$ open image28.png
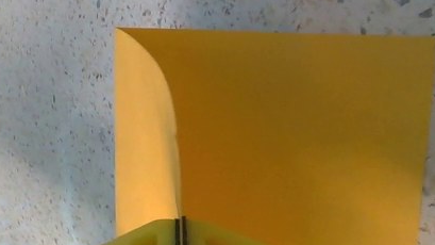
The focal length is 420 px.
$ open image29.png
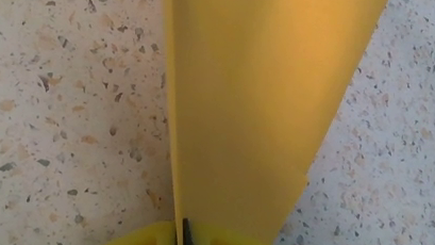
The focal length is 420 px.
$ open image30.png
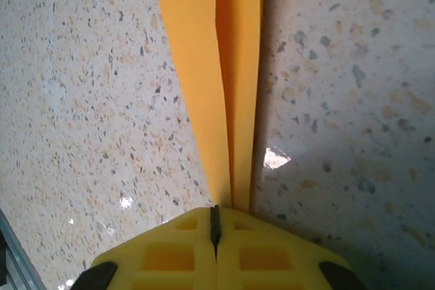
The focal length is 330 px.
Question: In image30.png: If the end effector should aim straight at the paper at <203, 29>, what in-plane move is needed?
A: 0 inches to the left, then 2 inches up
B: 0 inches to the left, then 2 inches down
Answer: A

